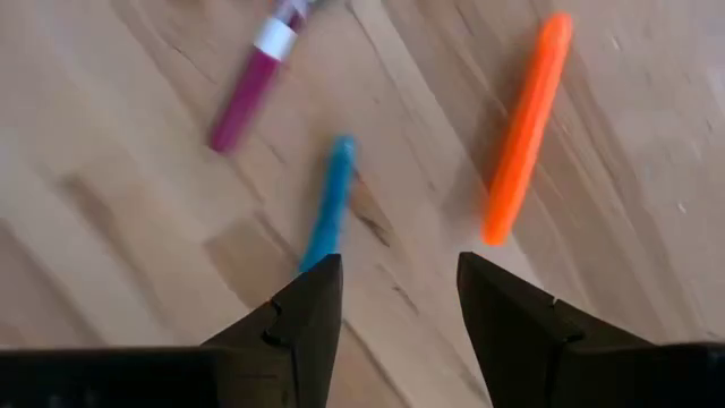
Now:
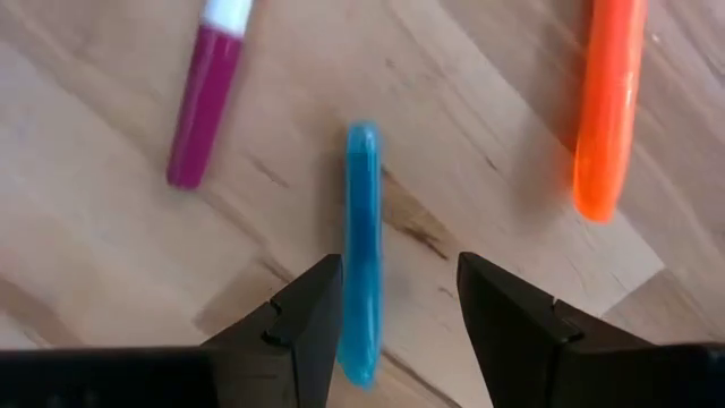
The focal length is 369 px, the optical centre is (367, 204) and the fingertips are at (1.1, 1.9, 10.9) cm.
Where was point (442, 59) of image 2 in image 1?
[412, 105]
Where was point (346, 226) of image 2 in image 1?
[319, 204]
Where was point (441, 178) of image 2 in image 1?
[394, 187]
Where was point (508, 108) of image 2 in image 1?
[452, 149]
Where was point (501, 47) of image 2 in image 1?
[454, 107]
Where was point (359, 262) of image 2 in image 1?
[323, 228]
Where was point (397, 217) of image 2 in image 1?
[357, 207]
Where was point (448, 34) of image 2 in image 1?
[419, 89]
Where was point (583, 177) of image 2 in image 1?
[488, 210]
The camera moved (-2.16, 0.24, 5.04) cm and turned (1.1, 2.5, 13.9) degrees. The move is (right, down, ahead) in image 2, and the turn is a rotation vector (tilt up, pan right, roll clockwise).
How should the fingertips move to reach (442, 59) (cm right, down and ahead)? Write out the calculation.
In image 1: (412, 105)
Lens distortion: small
With the camera's turn undone = (412, 105) rotated by (-1.1, -2.5, -13.9) degrees = (372, 107)
Disparity in x = 372 − 442 = -70 px
Pixels from centre = 372 − 367 = 5 px
Depth = (focal length × move right − pixels from centre × move ahead) ÷ disparity = (369 × (-2.16) − 5 × 5.04) ÷ (-70) = (-797.04 − 25.2) ÷ (-70) = -822.24 ÷ (-70) = 11.7 cm
Right of the camera = (x − centre x) × depth ÷ focal length = (442 − 367) × 11.7 ÷ 369 = 2.4 cm
Down from the camera = (y − centre y) × depth ÷ focal length = (59 − 204) × 11.7 ÷ 369 = -4.6 cm
Offset = (right, down, depth) − fingertips = (2.4, -4.6, 11.7) − (1.1, 1.9, 10.9) = (1.3, -6.5, 0.8) cm
If I closed now, would that point be between the fingertips? no
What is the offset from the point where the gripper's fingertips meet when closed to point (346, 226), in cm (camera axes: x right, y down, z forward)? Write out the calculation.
In image 1: (319, 204)
Lens distortion: small
With the camera's turn undone = (319, 204) rotated by (-1.1, -2.5, -13.9) degrees = (305, 225)
Disparity in x = 305 − 346 = -41 px
Pixels from centre = 305 − 367 = -62 px
Depth = (focal length × move right − pixels from centre × move ahead) ÷ disparity = (369 × (-2.16) − (-62) × 5.04) ÷ (-41) = (-797.04 − (-312.48)) ÷ (-41) = -484.56 ÷ (-41) = 11.8 cm
Right of the camera = (x − centre x) × depth ÷ focal length = (346 − 367) × 11.8 ÷ 369 = -0.7 cm
Down from the camera = (y − centre y) × depth ÷ focal length = (226 − 204) × 11.8 ÷ 369 = 0.7 cm
Offset = (right, down, depth) − fingertips = (-0.7, 0.7, 11.8) − (1.1, 1.9, 10.9) = (-1.8, -1.2, 0.9) cm
If I closed now, would that point be between the fingertips? maybe
